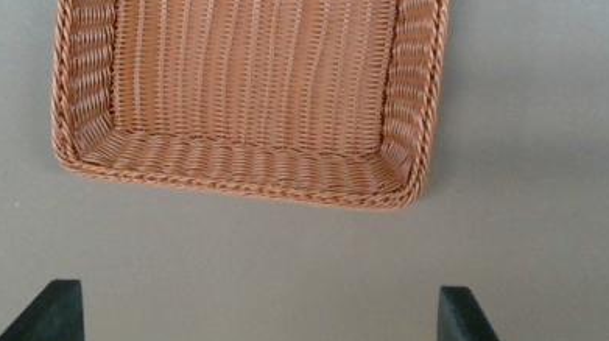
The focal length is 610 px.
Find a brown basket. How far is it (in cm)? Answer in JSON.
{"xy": [240, 56], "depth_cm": 59.6}
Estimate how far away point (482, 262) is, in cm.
62.4
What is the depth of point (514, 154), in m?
0.611
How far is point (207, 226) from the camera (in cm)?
61.9
